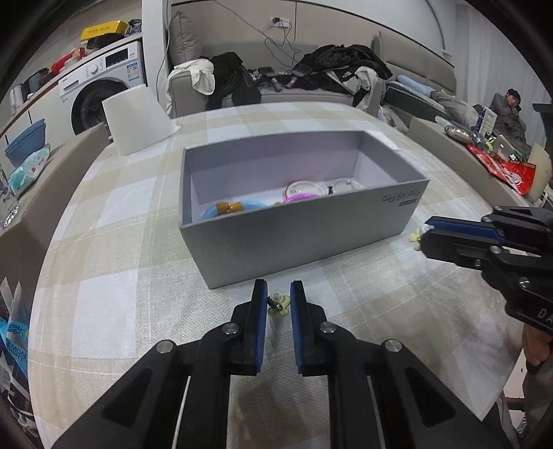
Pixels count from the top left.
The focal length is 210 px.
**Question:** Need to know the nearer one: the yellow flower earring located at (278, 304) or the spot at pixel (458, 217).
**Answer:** yellow flower earring located at (278, 304)

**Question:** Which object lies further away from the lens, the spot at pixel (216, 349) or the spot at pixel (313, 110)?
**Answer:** spot at pixel (313, 110)

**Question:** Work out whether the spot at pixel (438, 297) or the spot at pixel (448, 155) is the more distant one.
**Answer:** spot at pixel (448, 155)

